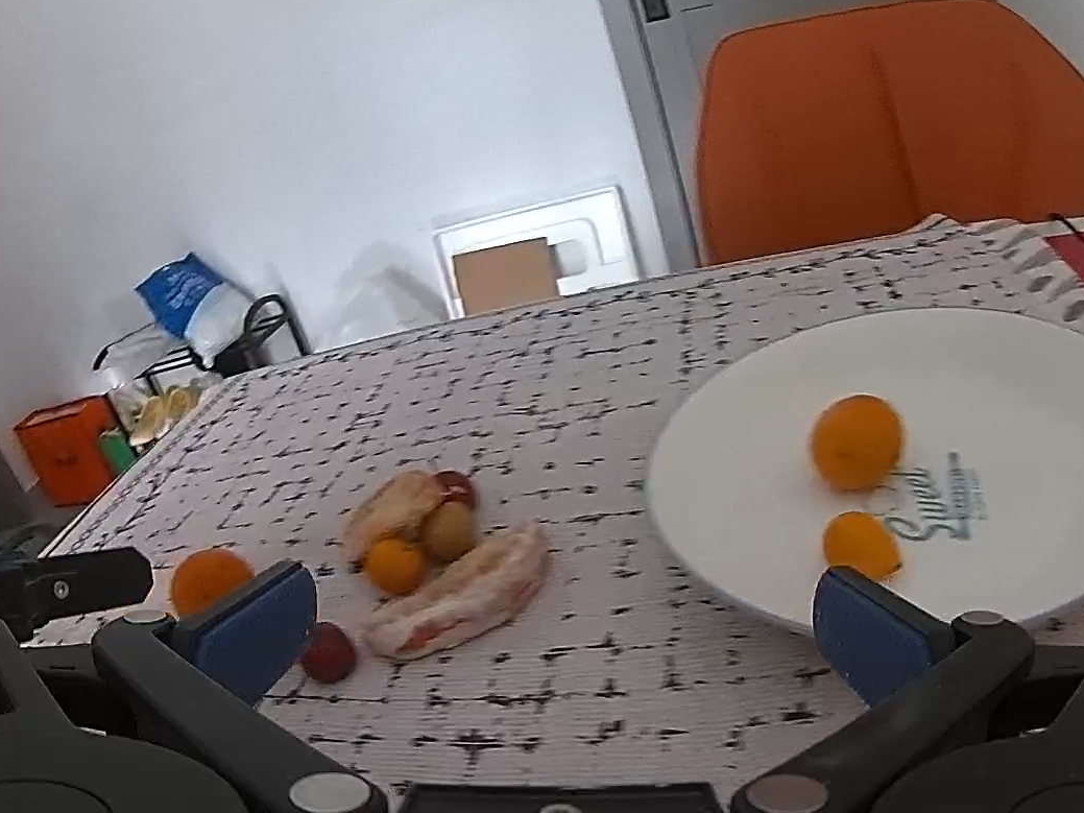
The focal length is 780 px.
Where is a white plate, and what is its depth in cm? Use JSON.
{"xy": [1039, 474], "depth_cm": 26.2}
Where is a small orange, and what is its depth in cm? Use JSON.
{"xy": [860, 431], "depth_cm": 28.3}
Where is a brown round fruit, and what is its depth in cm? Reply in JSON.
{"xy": [448, 530], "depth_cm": 33.3}
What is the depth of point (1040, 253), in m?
0.417
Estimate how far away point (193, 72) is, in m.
1.754
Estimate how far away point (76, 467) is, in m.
2.228
